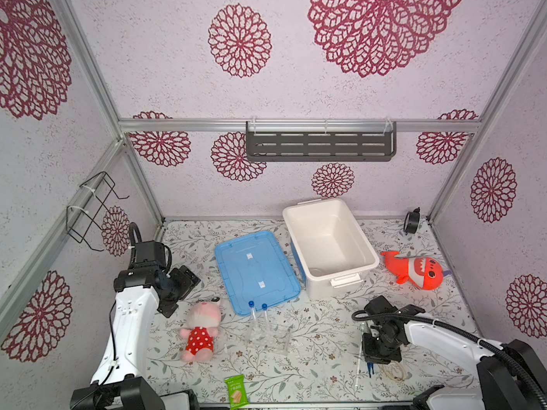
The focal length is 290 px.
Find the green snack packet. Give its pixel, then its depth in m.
(238, 397), 0.786 m
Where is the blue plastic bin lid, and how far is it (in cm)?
(255, 273), 103.5 cm
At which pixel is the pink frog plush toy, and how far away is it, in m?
(201, 331), 0.857 m
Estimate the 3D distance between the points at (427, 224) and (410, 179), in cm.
22.3
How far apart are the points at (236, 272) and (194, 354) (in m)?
0.327
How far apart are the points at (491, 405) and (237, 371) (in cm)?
61.4
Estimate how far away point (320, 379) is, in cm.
83.0
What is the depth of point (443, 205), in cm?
120.1
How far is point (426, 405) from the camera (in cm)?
65.1
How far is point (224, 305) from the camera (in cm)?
97.2
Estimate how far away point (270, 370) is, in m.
0.846
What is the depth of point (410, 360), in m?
0.864
